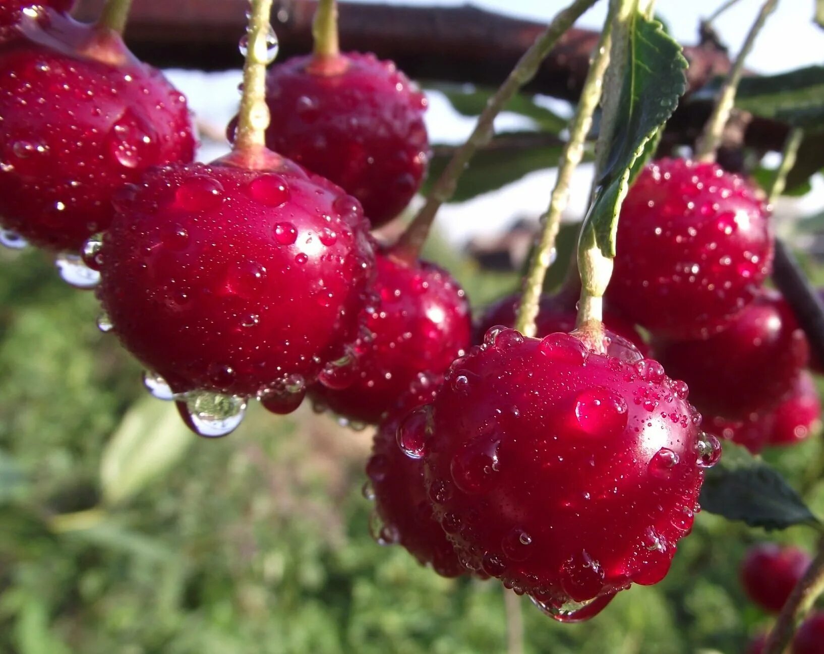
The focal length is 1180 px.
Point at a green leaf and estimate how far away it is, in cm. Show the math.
Location: (636, 120)
Edges: (599, 249), (661, 26)
Apparent span = √((661 - 599)² + (249 - 26)²) = 231 px
Actual span ≈ 1.6 cm
Distance from the camera = focal length · actual span / apparent span = 1180 · 1.6 / 231 = 8.2 cm
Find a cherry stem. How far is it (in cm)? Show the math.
Location: (562, 185)
Edges: (520, 331), (609, 17)
Apparent span = √((609 - 520)² + (331 - 17)²) = 326 px
Actual span ≈ 2.2 cm
Distance from the camera = focal length · actual span / apparent span = 1180 · 2.2 / 326 = 8.0 cm
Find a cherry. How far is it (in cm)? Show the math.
Location: (562, 468)
Edges: (433, 404), (688, 532)
Apparent span = √((688 - 433)² + (532 - 404)²) = 285 px
Actual span ≈ 1.8 cm
Distance from the camera = focal length · actual span / apparent span = 1180 · 1.8 / 285 = 7.5 cm
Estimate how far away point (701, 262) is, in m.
0.097
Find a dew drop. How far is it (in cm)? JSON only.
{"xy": [215, 413], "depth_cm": 8.6}
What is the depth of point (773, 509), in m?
0.107
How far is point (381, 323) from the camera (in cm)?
9.5
